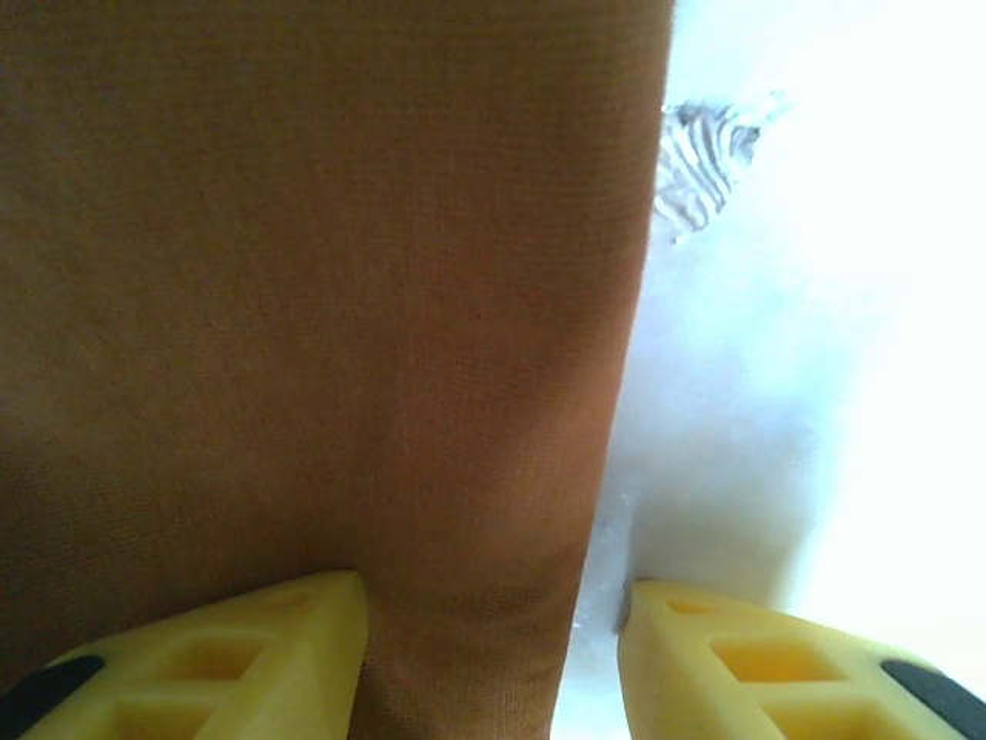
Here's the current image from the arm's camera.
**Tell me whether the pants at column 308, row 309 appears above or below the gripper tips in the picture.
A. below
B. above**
B

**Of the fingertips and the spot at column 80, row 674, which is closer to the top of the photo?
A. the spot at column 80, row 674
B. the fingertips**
B

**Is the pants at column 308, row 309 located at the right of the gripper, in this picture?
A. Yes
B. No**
B

